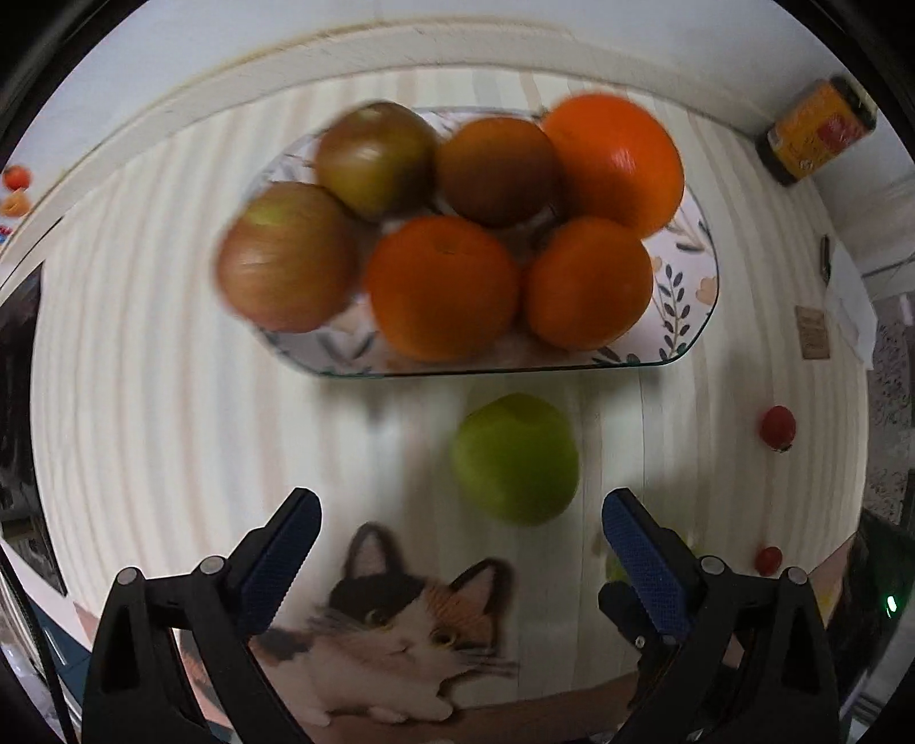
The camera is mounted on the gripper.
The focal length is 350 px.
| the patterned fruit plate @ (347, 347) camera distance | 0.157 m. |
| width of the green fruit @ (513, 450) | 0.049 m. |
